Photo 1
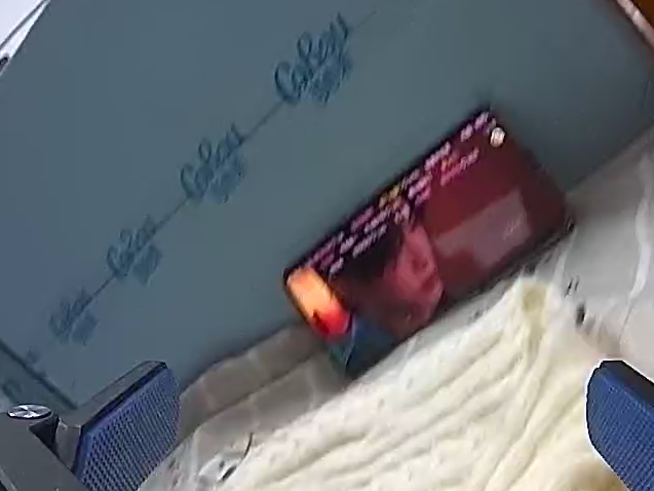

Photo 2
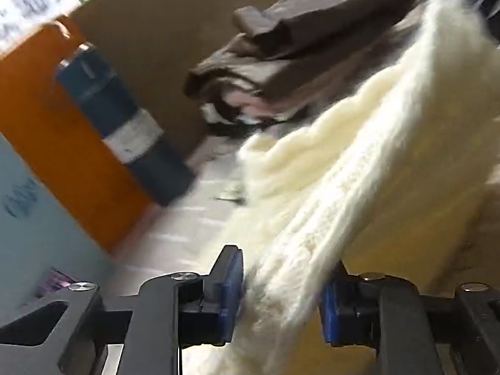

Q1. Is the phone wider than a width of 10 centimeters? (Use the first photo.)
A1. No.

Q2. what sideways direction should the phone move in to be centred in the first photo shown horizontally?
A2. Left.

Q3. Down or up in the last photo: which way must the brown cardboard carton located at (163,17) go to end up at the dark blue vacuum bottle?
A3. Down.

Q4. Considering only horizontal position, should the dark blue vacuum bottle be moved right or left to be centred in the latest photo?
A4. Right.

